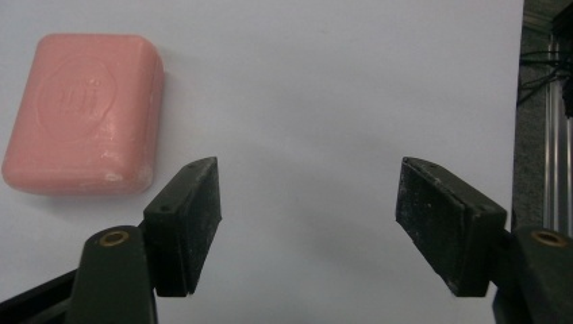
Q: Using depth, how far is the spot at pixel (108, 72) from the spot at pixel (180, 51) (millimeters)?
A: 47
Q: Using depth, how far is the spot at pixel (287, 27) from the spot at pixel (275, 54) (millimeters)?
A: 21
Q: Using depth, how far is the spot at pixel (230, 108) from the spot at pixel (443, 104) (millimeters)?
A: 120
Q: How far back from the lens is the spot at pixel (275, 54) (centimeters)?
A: 17.0
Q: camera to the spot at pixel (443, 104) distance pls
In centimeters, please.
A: 16.6
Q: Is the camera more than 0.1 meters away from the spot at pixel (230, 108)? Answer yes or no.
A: yes
